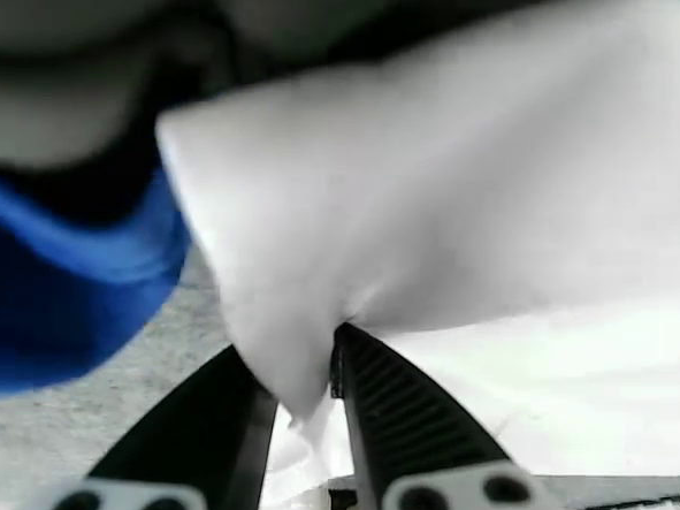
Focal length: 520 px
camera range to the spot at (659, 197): 0.092 m
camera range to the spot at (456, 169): 0.086 m
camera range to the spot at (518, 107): 0.076 m
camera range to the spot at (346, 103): 0.073 m
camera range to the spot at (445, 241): 0.101 m
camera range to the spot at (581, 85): 0.073 m
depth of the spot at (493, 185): 0.089 m
